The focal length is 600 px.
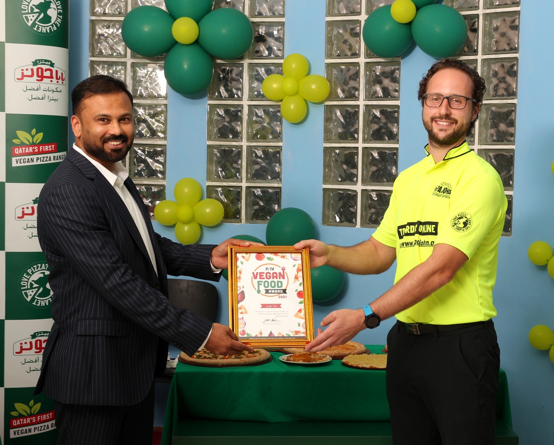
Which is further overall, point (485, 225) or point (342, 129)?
point (342, 129)

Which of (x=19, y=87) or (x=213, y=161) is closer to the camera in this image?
(x=19, y=87)

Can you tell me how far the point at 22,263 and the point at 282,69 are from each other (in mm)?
2057

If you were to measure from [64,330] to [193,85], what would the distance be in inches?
84.3

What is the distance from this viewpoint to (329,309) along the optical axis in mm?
4148

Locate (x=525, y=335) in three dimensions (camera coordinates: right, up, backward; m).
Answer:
(1.57, -0.71, -3.78)

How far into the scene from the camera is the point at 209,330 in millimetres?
2184

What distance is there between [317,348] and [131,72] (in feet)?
9.24

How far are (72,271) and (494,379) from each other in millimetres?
1519

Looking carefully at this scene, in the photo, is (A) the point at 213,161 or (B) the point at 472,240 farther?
(A) the point at 213,161

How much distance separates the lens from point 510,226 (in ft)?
12.4

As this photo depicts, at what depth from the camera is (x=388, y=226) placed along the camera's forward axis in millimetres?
2582

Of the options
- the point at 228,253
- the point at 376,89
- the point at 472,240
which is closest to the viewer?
the point at 472,240

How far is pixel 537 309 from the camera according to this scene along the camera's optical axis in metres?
3.75

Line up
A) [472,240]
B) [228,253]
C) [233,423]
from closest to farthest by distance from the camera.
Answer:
[472,240], [228,253], [233,423]

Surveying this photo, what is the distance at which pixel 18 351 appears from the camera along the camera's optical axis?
3541mm

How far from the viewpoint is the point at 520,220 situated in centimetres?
375

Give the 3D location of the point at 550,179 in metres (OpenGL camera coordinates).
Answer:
(1.68, 0.26, -3.67)

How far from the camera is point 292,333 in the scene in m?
2.33

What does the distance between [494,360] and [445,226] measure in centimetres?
50

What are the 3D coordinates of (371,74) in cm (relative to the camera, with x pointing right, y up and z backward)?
(63, 98, -399)

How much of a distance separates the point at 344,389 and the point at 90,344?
1.49m

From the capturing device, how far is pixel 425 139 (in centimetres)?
392
